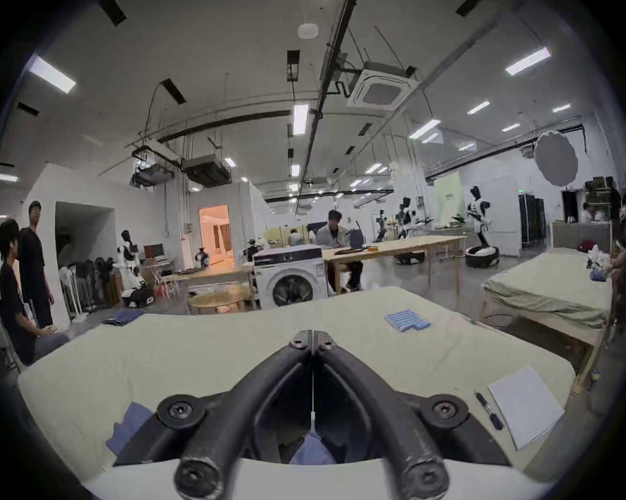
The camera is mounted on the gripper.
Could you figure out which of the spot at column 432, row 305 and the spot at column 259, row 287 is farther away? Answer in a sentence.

Between the spot at column 432, row 305 and the spot at column 259, row 287, the greater distance from the camera belongs to the spot at column 259, row 287.

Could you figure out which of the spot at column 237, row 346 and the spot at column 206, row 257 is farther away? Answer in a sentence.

Between the spot at column 237, row 346 and the spot at column 206, row 257, the greater distance from the camera belongs to the spot at column 206, row 257.

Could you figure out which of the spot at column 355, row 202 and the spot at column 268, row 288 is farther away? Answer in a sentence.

Between the spot at column 355, row 202 and the spot at column 268, row 288, the greater distance from the camera belongs to the spot at column 355, row 202.

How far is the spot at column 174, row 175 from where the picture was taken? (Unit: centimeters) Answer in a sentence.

The camera is separated from the spot at column 174, row 175 by 497 centimeters.

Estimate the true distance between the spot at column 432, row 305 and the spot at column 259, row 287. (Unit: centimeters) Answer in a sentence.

A straight line from the spot at column 432, row 305 to the spot at column 259, row 287 would be 130 centimeters long.

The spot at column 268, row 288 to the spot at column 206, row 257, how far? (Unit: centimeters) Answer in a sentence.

The spot at column 268, row 288 and the spot at column 206, row 257 sit about 271 centimeters from each other.

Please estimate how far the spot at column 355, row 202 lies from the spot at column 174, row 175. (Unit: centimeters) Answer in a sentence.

The spot at column 174, row 175 lies at a distance from the spot at column 355, row 202 of about 773 centimeters.

